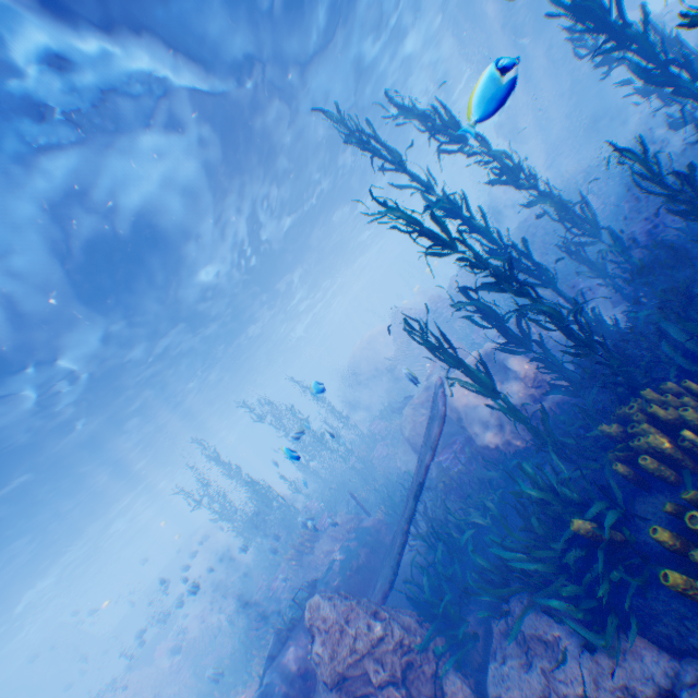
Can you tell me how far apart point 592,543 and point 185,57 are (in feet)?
43.0

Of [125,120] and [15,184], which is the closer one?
[15,184]

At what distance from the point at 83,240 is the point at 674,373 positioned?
45.3 ft

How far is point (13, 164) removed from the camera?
7.41 metres

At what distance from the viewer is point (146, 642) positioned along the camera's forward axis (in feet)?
77.5

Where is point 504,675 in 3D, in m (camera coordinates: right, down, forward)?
(2.17, 4.56, 4.87)

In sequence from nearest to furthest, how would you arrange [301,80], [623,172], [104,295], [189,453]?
[104,295]
[301,80]
[623,172]
[189,453]

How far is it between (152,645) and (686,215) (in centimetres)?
3396

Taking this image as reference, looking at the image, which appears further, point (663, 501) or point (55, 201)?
point (55, 201)

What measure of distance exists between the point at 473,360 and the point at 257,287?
17223mm

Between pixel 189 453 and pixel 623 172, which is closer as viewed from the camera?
pixel 623 172

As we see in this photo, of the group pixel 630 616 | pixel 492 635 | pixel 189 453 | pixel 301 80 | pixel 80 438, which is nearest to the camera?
pixel 630 616

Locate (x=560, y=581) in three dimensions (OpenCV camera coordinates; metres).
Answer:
(2.89, 3.18, 4.77)

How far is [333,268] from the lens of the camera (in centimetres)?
3809

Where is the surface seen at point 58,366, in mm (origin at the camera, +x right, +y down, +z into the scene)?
(-10638, 659, 12773)

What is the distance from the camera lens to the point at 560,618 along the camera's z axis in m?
4.57

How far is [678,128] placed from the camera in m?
7.70

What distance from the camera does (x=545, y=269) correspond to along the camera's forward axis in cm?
737

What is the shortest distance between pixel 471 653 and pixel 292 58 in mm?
16902

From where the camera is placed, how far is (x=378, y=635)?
5.82 m

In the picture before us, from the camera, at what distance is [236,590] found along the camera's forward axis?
86.3 feet

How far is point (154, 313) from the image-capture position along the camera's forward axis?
15.5 meters

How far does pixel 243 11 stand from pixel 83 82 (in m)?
4.79
